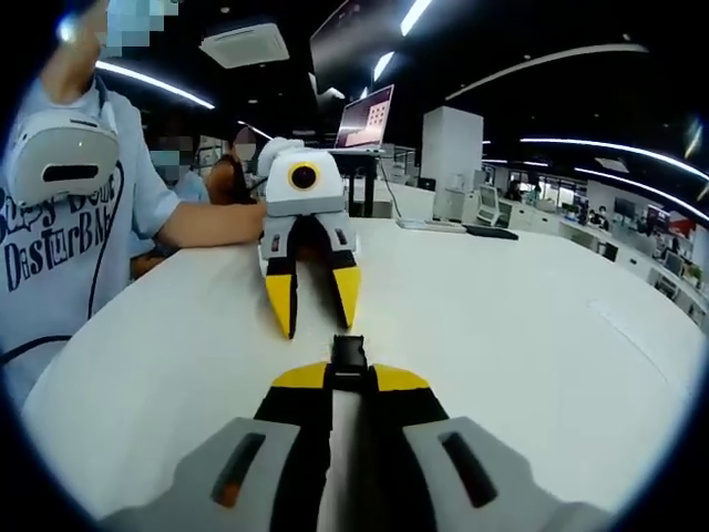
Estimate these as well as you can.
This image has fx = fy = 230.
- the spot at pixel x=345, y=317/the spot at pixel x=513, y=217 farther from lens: the spot at pixel x=513, y=217
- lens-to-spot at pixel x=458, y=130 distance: 380.6 cm
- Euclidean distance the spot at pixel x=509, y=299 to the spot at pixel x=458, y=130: 493.2 cm
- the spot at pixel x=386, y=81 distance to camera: 327.5 cm
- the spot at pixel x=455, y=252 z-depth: 34.4 cm
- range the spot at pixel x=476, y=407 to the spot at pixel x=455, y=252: 28.4 cm
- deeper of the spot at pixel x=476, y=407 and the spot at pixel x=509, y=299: the spot at pixel x=509, y=299
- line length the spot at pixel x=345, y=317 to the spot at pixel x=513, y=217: 301.7 cm
